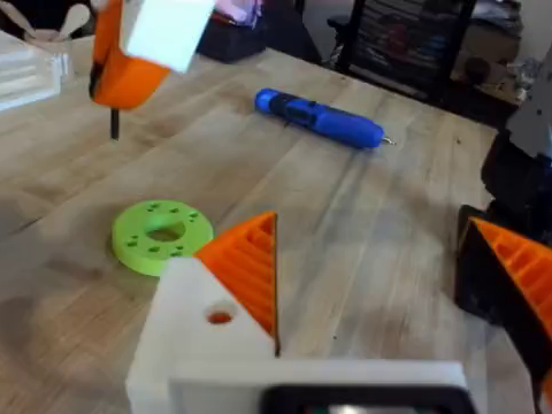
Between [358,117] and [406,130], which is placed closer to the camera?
[358,117]

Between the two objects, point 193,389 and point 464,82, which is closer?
point 193,389

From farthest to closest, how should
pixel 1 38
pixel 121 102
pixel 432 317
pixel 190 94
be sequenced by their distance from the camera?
1. pixel 190 94
2. pixel 1 38
3. pixel 432 317
4. pixel 121 102

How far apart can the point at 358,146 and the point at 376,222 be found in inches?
7.45

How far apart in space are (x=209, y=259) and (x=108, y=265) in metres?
0.26

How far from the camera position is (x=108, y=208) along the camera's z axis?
1.365 ft

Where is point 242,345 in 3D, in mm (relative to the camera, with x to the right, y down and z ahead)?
(-8, 34, 103)

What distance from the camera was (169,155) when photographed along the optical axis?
0.52 meters

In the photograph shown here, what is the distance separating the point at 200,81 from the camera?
0.74 meters

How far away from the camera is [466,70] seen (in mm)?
2017

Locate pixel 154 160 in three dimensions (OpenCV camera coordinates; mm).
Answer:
(-147, -56, 505)

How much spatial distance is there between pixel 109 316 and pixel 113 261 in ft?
0.19

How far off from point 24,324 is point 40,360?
3.4cm

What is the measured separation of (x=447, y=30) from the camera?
178.7 cm

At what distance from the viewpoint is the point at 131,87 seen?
226 millimetres

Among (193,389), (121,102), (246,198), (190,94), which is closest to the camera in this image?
(193,389)

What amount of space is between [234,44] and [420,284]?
0.61 meters

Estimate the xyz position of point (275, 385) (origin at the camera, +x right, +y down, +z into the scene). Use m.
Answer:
(0.000, 0.038, 0.089)

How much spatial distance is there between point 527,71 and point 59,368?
242.0 cm

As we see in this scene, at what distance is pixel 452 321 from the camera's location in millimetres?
400

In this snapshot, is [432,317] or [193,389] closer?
[193,389]

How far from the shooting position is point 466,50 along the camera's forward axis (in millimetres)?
2088

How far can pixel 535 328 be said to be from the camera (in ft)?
0.38
